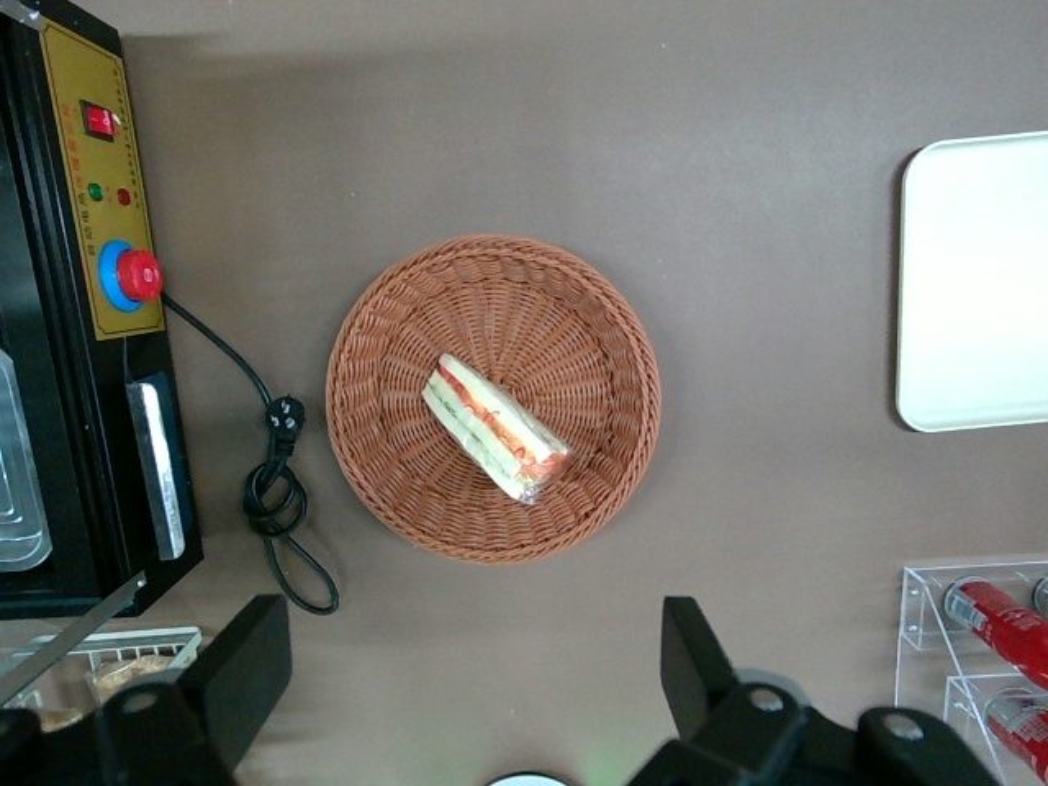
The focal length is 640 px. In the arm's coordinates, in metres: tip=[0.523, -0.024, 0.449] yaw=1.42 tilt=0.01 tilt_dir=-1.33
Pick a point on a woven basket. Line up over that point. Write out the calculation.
Woven basket: pixel (514, 307)
Spot straight below the gripper: (518, 378)
Error right in the image ≈ -0.003 m
Error up in the image ≈ 0.066 m
Image right, in the arm's axes = (cos(yaw), sin(yaw)) = (cos(1.42), sin(1.42)) = (0.150, 0.989)
Image up, in the arm's axes = (-sin(yaw), cos(yaw)) = (-0.989, 0.150)
Move = error right * image right + error up * image up = -0.003 * (0.150, 0.989) + 0.066 * (-0.989, 0.150) = (-0.066, 0.007) m
New position = tip + move = (0.523, -0.024) + (-0.066, 0.007) = (0.457, -0.017) m
Distance to move = sqrt((-0.066)^2 + 0.007^2) = 0.066 m
Lined up before the move (within 0.02 m)? 0.066 >= 0.02, so no
